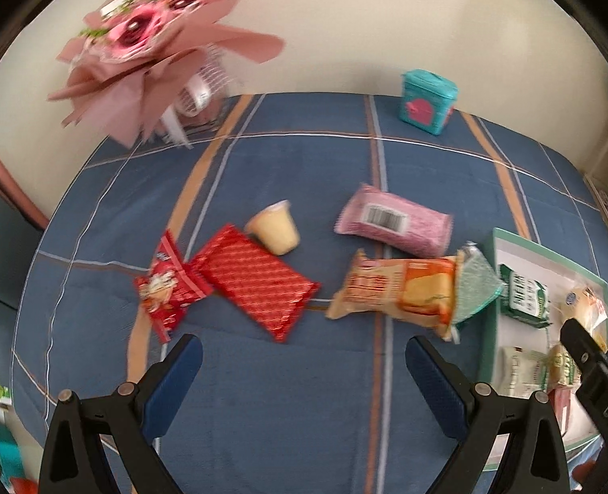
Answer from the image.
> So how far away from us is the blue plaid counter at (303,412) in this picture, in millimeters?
160 mm
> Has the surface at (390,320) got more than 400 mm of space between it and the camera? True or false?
false
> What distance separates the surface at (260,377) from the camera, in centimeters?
17.6 cm
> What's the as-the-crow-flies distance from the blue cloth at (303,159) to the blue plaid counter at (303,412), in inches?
10.6 in
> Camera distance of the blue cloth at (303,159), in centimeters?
29.1 cm
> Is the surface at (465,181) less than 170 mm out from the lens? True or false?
false
